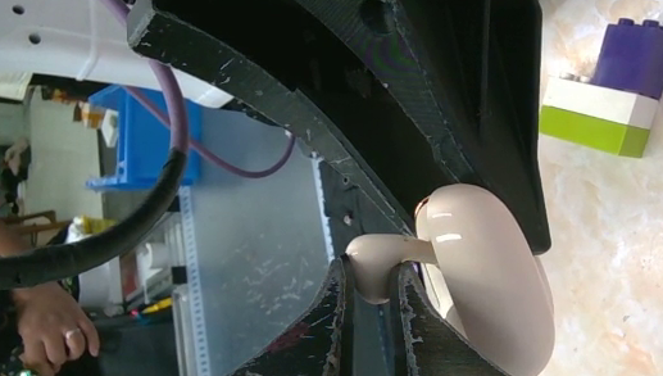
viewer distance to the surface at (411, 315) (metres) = 0.10
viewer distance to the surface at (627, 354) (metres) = 0.34
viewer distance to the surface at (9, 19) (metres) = 0.37
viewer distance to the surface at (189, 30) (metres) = 0.15
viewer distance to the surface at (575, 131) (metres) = 0.35
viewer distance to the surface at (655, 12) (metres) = 0.33
